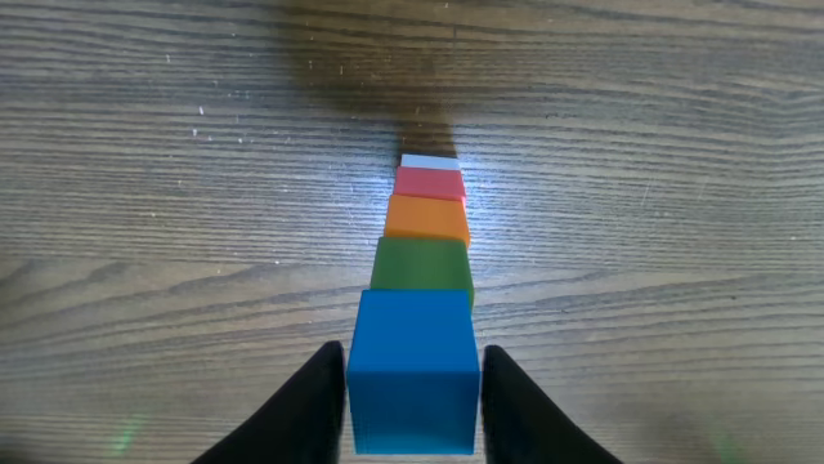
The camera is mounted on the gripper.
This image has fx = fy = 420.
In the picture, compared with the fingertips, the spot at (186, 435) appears lower.
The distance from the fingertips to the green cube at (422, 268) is 2.8 cm.
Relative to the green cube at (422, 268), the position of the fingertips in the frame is lower.
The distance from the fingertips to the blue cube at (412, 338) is 1.5 cm.
